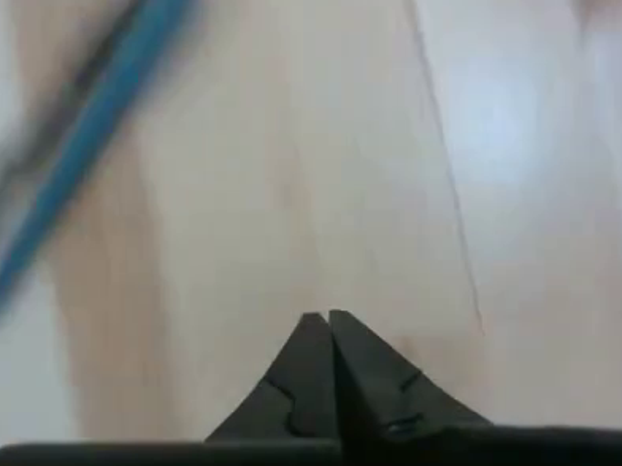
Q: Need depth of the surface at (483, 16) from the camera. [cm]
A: 15.9
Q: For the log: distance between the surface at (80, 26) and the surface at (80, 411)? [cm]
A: 13.0
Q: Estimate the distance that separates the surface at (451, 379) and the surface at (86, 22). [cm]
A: 16.4
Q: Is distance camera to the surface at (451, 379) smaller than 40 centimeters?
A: Yes
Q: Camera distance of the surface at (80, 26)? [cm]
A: 16.8
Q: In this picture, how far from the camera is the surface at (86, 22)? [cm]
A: 16.8
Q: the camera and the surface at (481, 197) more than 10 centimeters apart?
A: Yes
